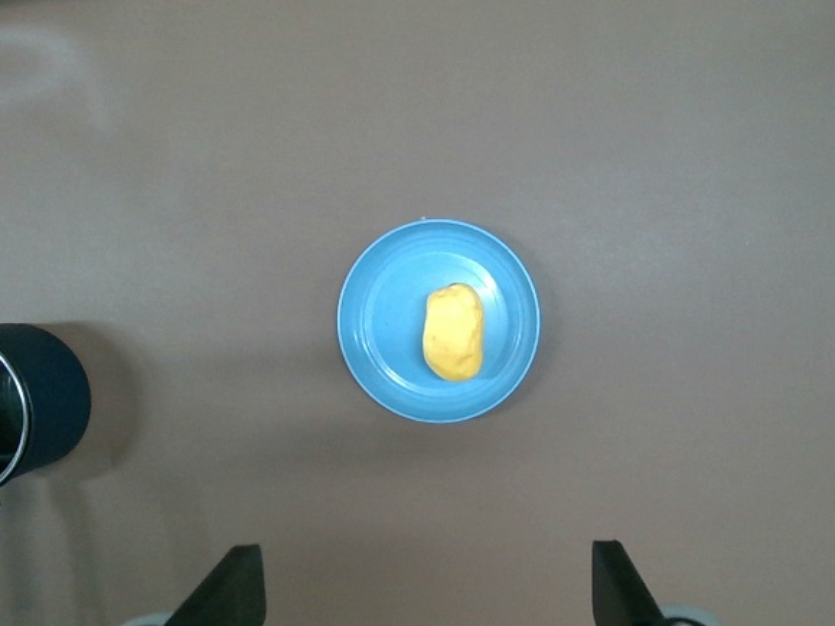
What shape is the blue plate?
Round
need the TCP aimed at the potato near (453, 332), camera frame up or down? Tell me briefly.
Up in the wrist-cam view.
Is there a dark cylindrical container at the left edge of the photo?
Yes, a dark cylindrical container is partly visible there.
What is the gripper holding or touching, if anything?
Nothing
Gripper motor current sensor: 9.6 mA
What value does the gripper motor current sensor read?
9.6 mA
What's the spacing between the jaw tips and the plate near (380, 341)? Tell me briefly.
It's 41.1 centimeters.
